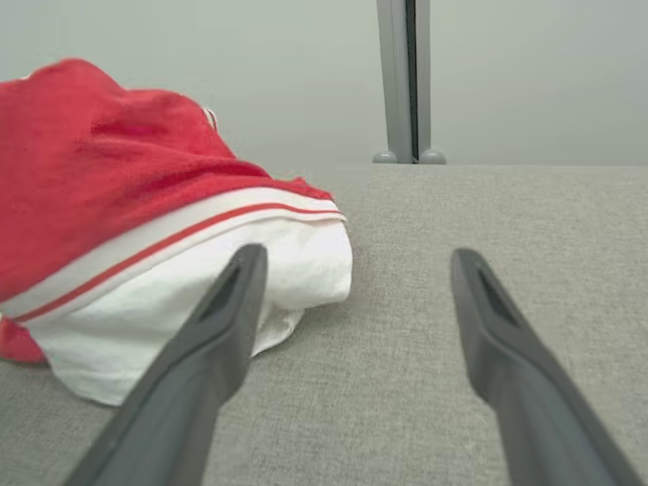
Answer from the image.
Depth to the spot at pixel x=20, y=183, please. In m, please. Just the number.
0.181
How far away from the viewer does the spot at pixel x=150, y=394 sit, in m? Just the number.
0.073
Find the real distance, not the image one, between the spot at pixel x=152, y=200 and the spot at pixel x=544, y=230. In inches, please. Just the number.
8.8
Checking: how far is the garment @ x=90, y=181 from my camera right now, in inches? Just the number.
7.1
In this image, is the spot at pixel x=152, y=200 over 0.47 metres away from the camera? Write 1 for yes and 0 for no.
0
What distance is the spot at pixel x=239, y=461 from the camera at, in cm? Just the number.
18.6
